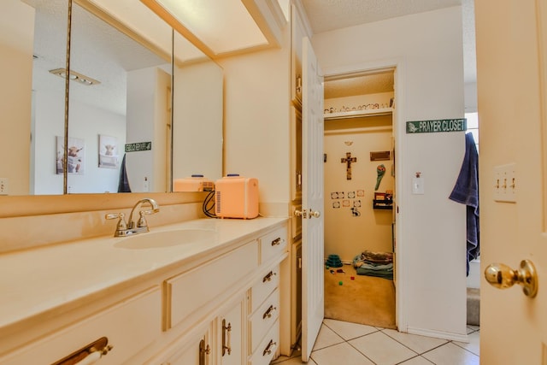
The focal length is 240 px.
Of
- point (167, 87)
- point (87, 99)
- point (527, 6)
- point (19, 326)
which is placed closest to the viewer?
point (19, 326)

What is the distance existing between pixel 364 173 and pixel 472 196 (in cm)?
193

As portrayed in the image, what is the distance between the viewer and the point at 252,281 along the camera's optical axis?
1.11m

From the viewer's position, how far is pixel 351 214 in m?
3.68

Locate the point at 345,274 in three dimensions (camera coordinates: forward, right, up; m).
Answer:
(3.15, 0.94, -1.20)

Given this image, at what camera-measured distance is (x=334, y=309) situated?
2.25 meters

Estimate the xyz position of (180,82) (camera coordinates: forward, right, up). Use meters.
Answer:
(1.60, -0.61, 0.66)

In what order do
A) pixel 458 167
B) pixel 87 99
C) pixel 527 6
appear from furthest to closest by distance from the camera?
pixel 458 167, pixel 87 99, pixel 527 6

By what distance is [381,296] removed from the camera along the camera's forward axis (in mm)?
2516

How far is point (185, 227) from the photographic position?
1.25m

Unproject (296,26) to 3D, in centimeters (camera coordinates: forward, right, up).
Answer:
(172, 16, 111)

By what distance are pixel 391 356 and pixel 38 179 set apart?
2169mm

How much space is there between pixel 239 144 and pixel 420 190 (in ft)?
4.78

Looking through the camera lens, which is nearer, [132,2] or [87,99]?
[87,99]

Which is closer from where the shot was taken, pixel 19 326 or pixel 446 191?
pixel 19 326

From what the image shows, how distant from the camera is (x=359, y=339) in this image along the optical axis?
181 cm

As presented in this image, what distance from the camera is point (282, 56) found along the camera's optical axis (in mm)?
1678

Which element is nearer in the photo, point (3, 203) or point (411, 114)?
point (3, 203)

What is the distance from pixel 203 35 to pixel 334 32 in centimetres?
119

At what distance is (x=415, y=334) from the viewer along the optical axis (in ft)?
6.17

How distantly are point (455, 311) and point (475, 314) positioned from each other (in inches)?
12.1

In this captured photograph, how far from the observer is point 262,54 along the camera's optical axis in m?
1.73

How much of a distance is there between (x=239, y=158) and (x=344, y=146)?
2404 millimetres
